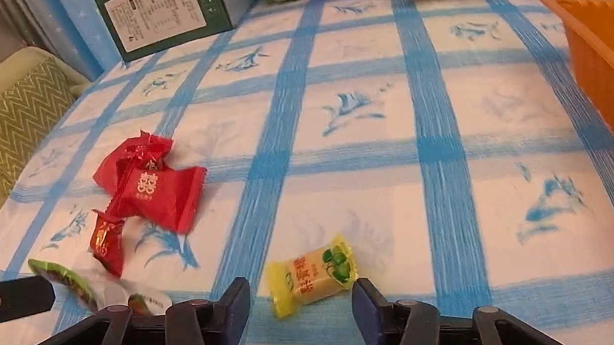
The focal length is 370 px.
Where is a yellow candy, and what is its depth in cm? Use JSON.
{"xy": [313, 274], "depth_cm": 16.7}
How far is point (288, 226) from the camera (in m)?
0.21
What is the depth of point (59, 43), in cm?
108.2
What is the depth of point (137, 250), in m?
0.23
